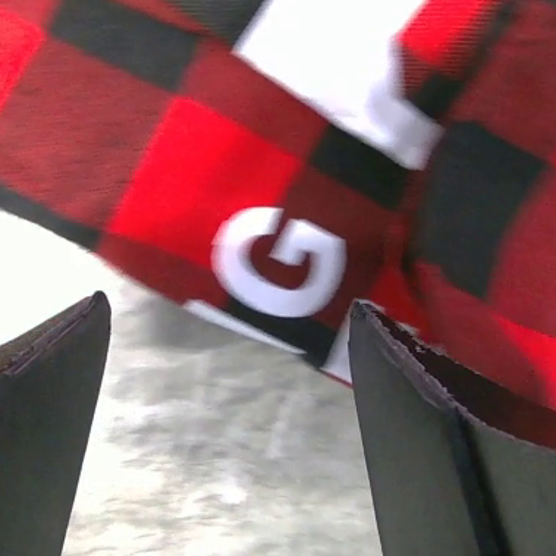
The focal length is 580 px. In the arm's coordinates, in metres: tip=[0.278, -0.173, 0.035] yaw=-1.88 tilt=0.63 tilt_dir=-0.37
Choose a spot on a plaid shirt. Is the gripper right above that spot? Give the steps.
Plaid shirt: pixel (44, 49)
Going straight down, the gripper lands at: (227, 298)
Gap right in the picture ~ -0.045 m
Gap up in the picture ~ 0.064 m
Picture right, in the arm's axes = (cos(yaw), sin(yaw)) = (cos(-1.88), sin(-1.88)) = (-0.304, -0.953)
Picture up, in the arm's axes = (-sin(yaw), cos(yaw)) = (0.953, -0.304)
Move = gap right * picture right + gap up * picture up = -0.045 * (-0.304, -0.953) + 0.064 * (0.953, -0.304) = (0.075, 0.023) m
Target = tip + move = (0.278, -0.173) + (0.075, 0.023) = (0.353, -0.150) m
Length of the move = sqrt(0.075**2 + 0.023**2) = 0.078 m
Lined up (within 0.02 m)? 0.078 >= 0.02, so no
